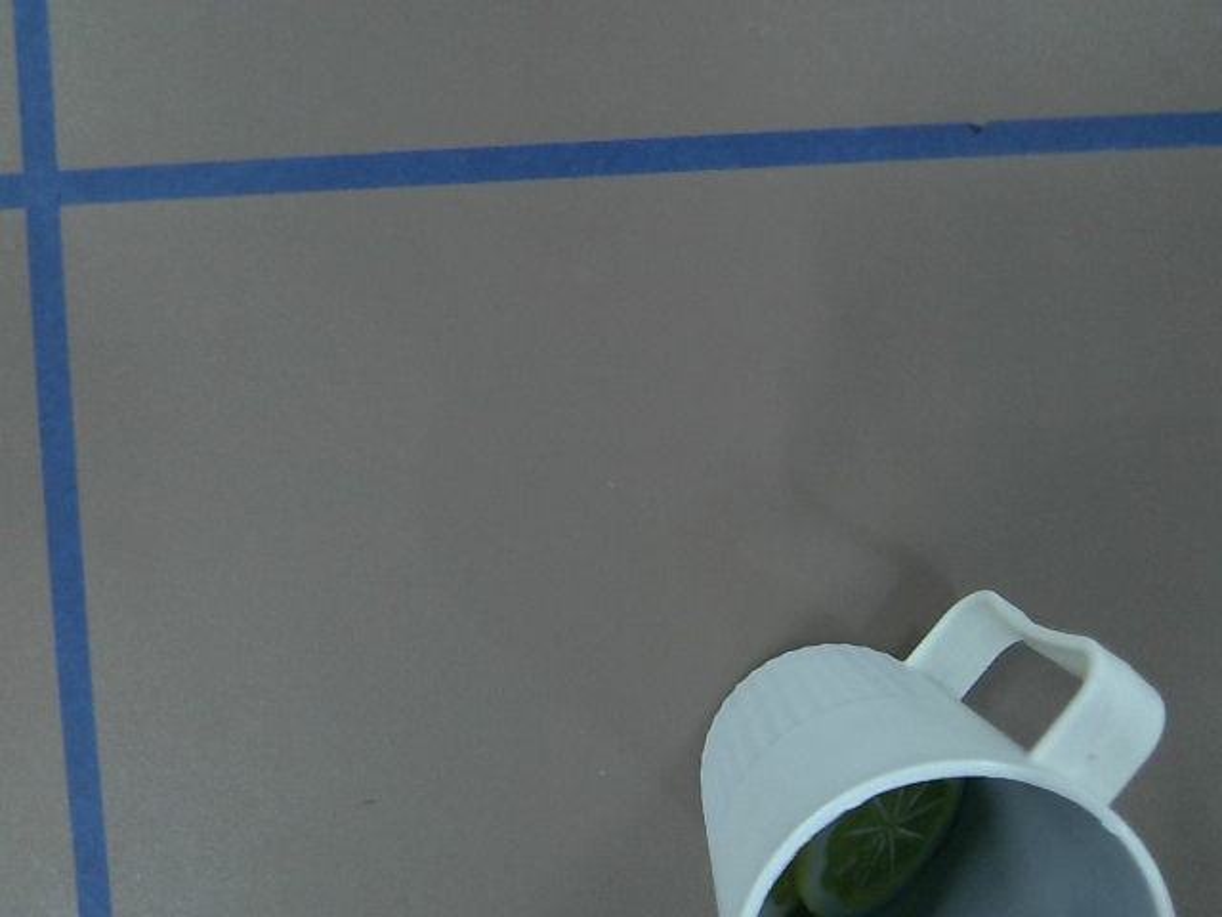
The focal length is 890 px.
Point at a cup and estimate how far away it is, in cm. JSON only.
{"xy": [837, 725], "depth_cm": 19.5}
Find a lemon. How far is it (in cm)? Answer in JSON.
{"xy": [863, 858], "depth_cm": 23.5}
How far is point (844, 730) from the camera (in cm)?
19.2
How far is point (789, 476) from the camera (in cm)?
25.3
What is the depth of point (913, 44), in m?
0.247
